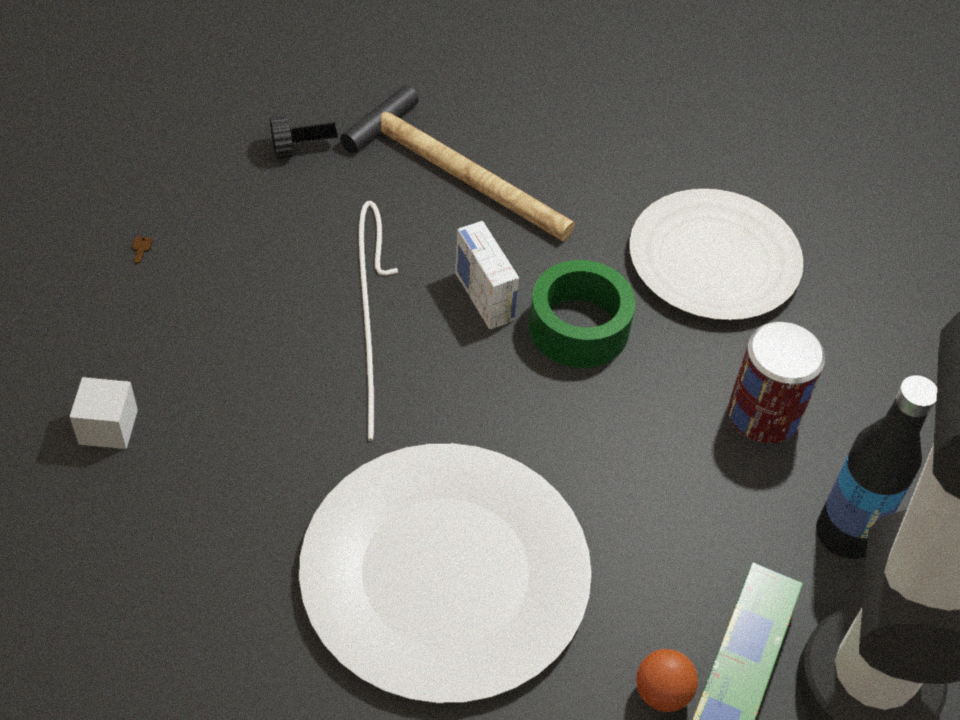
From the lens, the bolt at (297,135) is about 1.58 m away.
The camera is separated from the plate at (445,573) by 1.27 m.
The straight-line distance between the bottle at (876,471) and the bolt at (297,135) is 0.76 m.
